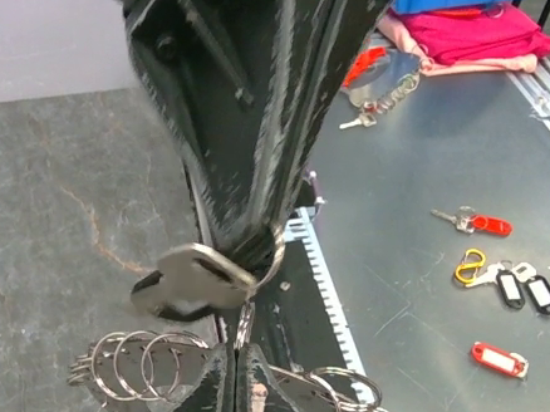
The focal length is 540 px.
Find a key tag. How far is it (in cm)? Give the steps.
Location: (514, 300)
Edge pixels: (503, 271), (517, 310)
Span in the image = sqrt((517 - 503)^2 + (310 - 271)^2) = 41 px
Actual span ≈ 4.6 cm
Depth = focal length * actual span / span in the image = 540 * 4.6 / 41 = 60.6 cm
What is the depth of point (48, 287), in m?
0.581
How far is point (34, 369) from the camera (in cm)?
52.3
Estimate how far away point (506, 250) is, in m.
0.618
